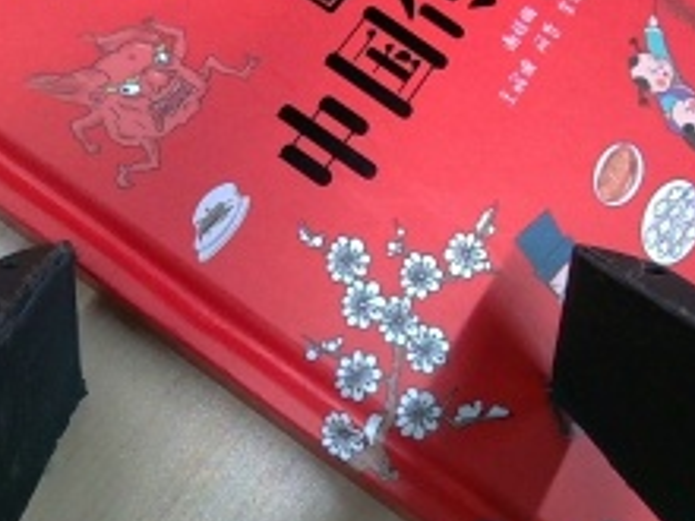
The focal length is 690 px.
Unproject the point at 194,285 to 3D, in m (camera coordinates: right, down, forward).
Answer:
(-0.024, 0.004, 0.103)

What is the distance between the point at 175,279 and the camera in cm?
10.2

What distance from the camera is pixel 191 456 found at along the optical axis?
0.339ft

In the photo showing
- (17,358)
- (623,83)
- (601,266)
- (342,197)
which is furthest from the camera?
(623,83)

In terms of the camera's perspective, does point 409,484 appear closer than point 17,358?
No

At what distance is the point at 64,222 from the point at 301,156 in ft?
0.129

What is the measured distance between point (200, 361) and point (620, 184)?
0.080 m

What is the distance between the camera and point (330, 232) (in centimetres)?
11.0

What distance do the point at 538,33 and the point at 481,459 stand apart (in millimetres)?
80

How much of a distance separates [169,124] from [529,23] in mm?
71

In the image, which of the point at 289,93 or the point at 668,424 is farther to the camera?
the point at 289,93

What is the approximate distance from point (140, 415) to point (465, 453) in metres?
0.049

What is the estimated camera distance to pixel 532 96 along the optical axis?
128 millimetres

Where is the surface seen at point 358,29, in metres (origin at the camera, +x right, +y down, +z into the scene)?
(0.002, -0.041, 0.122)

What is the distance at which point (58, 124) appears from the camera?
0.102 meters

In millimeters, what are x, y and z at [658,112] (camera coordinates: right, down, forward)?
(58, -28, 136)

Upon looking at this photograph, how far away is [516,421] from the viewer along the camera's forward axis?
0.326 ft

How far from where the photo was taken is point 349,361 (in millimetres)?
106

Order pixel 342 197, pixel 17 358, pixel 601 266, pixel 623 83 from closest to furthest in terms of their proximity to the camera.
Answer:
pixel 17 358 < pixel 601 266 < pixel 342 197 < pixel 623 83

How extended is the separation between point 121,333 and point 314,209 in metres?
0.036

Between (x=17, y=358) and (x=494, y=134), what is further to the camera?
(x=494, y=134)

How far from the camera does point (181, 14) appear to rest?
11.2cm

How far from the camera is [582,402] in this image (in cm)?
9.2
